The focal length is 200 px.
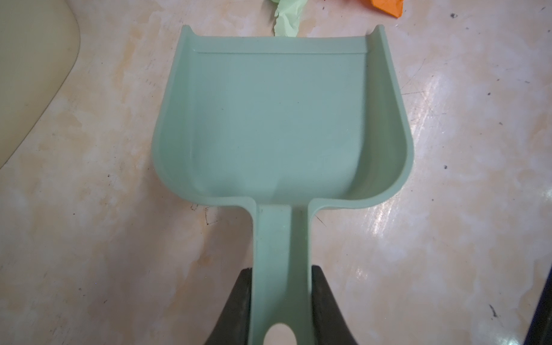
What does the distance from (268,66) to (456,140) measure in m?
0.145

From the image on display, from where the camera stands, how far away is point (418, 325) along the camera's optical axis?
0.465ft

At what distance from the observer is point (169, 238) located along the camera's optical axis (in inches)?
6.16

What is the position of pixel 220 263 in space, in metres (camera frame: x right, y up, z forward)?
(-0.041, -0.063, 0.153)

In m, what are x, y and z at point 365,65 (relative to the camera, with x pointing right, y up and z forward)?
(0.065, 0.073, 0.144)

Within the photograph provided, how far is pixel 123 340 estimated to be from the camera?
156 mm

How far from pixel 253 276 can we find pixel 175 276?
105 millimetres

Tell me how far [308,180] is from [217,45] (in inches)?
4.52

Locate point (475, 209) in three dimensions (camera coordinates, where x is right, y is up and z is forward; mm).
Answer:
(140, -24, 142)

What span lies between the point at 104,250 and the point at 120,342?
0.214 ft

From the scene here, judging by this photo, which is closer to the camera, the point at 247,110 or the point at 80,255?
the point at 247,110

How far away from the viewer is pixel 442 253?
0.466 feet

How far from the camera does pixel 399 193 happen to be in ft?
0.478

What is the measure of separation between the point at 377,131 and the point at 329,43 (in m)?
0.073

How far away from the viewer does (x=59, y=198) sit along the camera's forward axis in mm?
164

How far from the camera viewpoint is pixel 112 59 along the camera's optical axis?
0.166m

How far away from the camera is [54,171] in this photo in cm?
16.5

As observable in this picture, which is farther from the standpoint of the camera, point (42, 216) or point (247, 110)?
point (42, 216)

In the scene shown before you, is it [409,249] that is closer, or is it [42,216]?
[409,249]

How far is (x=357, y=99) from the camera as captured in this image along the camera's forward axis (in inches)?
5.54

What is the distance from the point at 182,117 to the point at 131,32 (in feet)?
0.339
